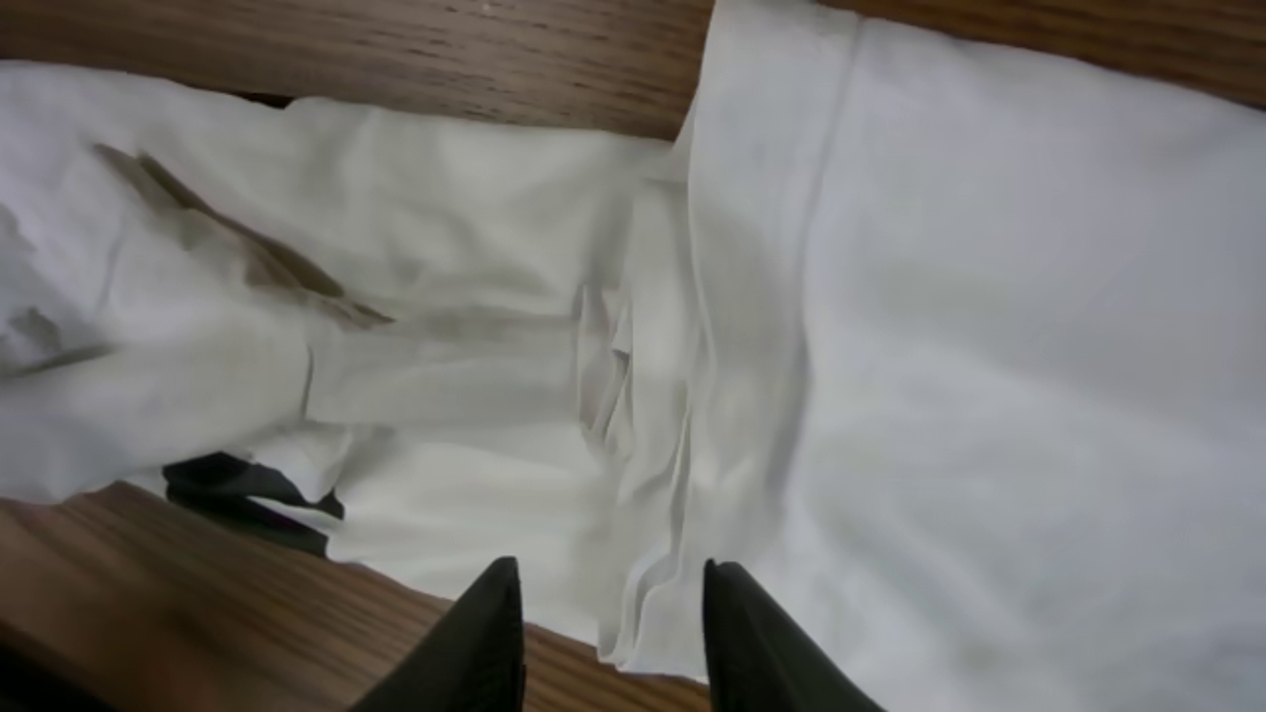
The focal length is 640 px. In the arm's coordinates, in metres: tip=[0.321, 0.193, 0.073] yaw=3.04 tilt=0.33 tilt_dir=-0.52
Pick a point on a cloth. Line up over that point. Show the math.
Cloth: at (837, 345)
Going straight down, the gripper lands at: (715, 410)
Offset right in the picture ≈ 0.028 m
Offset up in the picture ≈ 0.018 m
Picture right, in the arm's axes = (cos(yaw), sin(yaw)) = (cos(3.04), sin(3.04)) = (-0.995, 0.101)
Picture up, in the arm's axes = (-sin(yaw), cos(yaw)) = (-0.101, -0.995)
Move = offset right × picture right + offset up × picture up = 0.028 × (-0.995, 0.101) + 0.018 × (-0.101, -0.995) = (-0.030, -0.015) m
New position = tip + move = (0.321, 0.193) + (-0.030, -0.015) = (0.291, 0.178) m
Length of the move = √((-0.030)² + (-0.015)²) = 0.034 m
Lined up before the move (within 0.02 m)? 0.034 ≥ 0.02, so no
